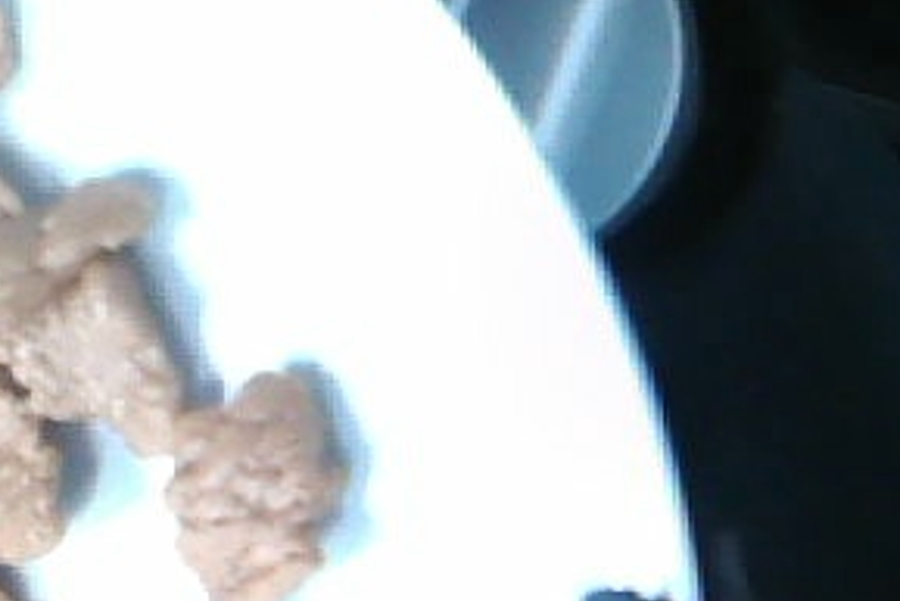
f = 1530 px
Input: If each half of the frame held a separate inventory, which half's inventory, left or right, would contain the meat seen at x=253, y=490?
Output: left
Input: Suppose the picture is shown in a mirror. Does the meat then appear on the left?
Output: no
